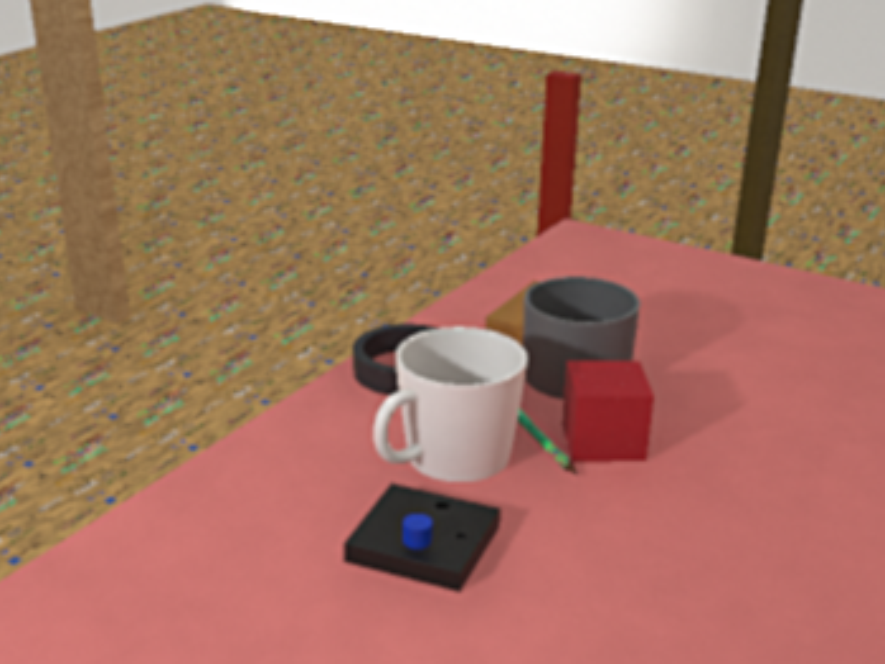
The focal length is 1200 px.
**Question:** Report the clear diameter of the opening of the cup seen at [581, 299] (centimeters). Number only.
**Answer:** 8.9

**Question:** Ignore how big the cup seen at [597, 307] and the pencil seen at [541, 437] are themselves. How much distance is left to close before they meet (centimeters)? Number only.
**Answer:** 3.1

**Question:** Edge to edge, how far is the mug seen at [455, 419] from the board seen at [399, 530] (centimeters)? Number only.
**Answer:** 1.7

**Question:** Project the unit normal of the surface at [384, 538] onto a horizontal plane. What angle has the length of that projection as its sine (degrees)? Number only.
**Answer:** 1

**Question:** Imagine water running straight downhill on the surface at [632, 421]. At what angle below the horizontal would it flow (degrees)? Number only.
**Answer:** 90

